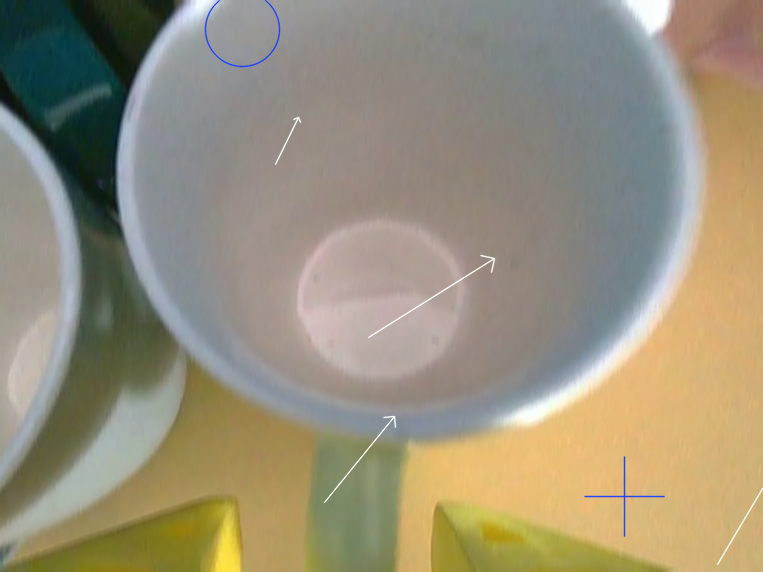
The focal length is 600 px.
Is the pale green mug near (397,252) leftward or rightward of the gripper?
right
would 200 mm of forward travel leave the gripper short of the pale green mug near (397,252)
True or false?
False
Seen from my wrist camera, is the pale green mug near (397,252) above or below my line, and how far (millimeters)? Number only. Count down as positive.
-8
